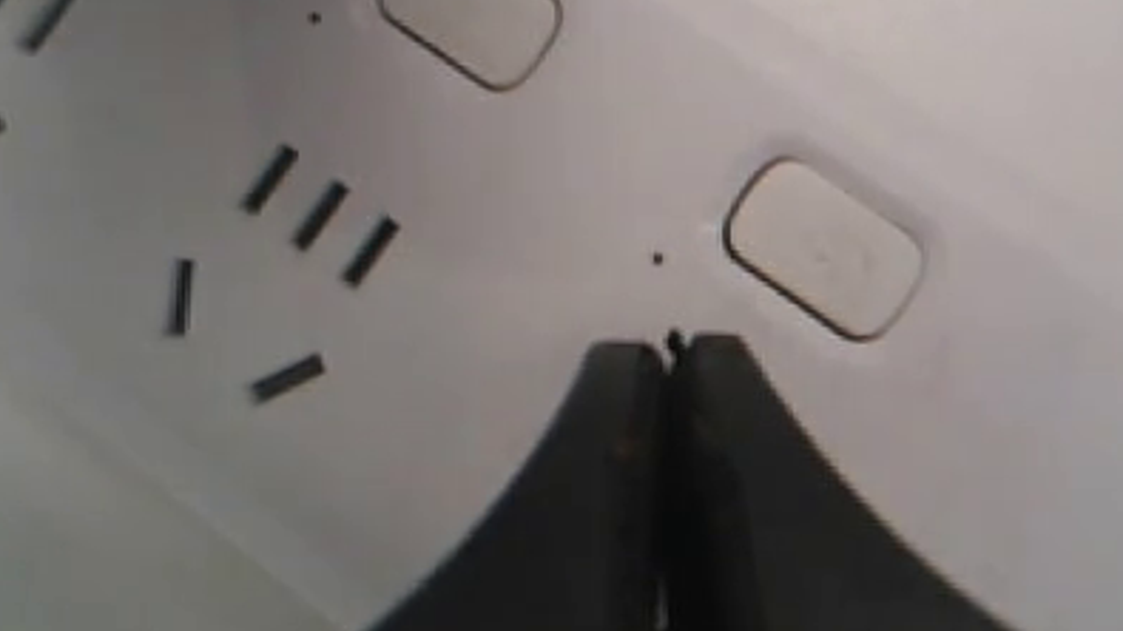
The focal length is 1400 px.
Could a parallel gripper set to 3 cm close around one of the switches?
yes
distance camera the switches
14.8 cm
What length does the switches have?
2.1 cm
